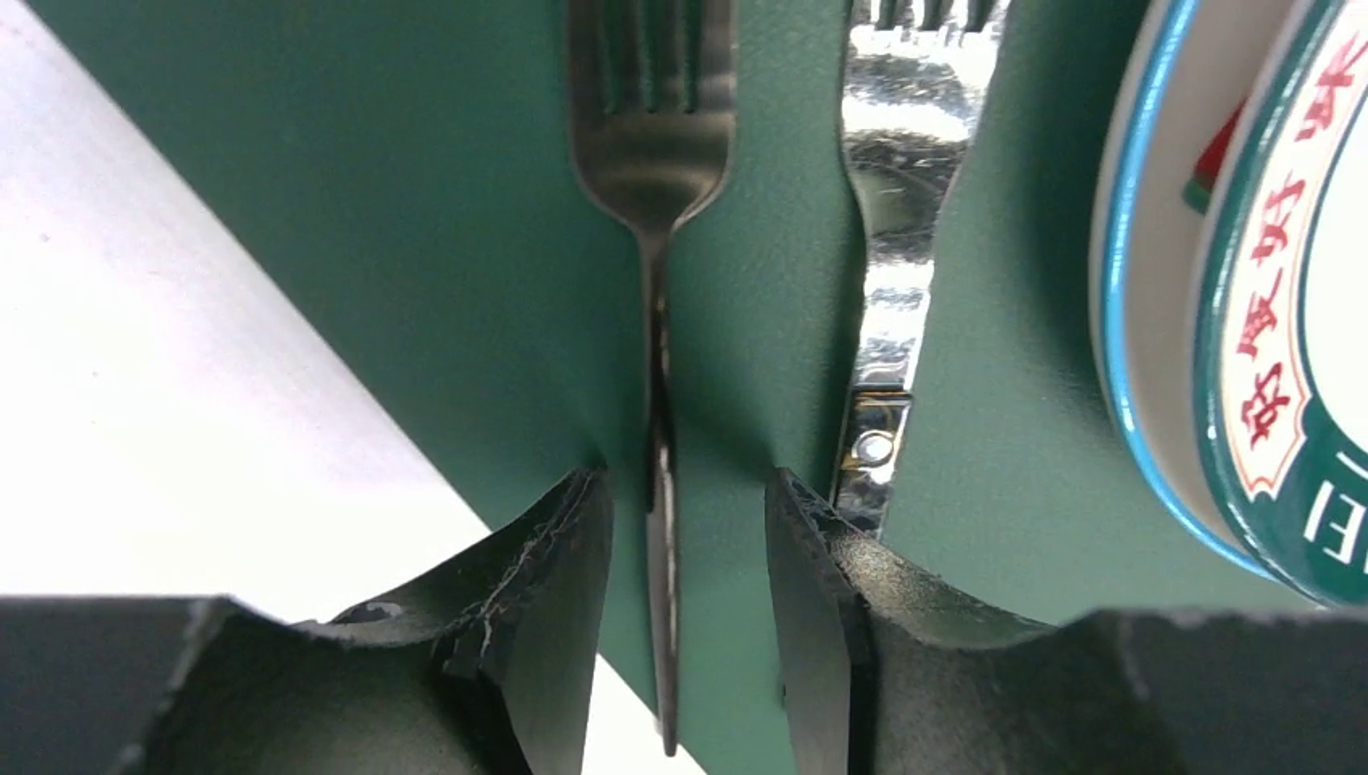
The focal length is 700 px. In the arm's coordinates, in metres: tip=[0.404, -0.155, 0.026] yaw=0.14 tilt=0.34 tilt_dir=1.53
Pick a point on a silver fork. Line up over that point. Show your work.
Silver fork: at (652, 57)
Going straight down, the gripper lands at: (686, 476)
Error right in the picture ≈ -0.005 m
Error up in the picture ≈ 0.082 m
Picture right, in the arm's axes = (cos(yaw), sin(yaw)) = (cos(0.14), sin(0.14)) = (0.990, 0.140)
Picture up, in the arm's axes = (-sin(yaw), cos(yaw)) = (-0.140, 0.990)
Move = error right × picture right + error up × picture up = -0.005 × (0.990, 0.140) + 0.082 × (-0.140, 0.990) = (-0.016, 0.080) m
Goal = tip + move = (0.404, -0.155) + (-0.016, 0.080) = (0.388, -0.075) m
Distance to move = √((-0.016)² + 0.080²) = 0.082 m
Lined up to begin with (within 0.02 m)? 0.082 ≥ 0.02, so no
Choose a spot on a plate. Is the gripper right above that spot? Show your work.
Plate: at (1280, 396)
Going straight down, the gripper lands at: (686, 476)
Error right in the picture ≈ 0.106 m
Error up in the picture ≈ 0.028 m
Picture right, in the arm's axes = (cos(yaw), sin(yaw)) = (cos(0.14), sin(0.14)) = (0.990, 0.140)
Picture up, in the arm's axes = (-sin(yaw), cos(yaw)) = (-0.140, 0.990)
Move = error right × picture right + error up × picture up = 0.106 × (0.990, 0.140) + 0.028 × (-0.140, 0.990) = (0.101, 0.043) m
Goal = tip + move = (0.404, -0.155) + (0.101, 0.043) = (0.505, -0.112) m
Distance to move = √(0.101² + 0.043²) = 0.110 m
Lined up (within 0.02 m)? 0.110 ≥ 0.02, so no
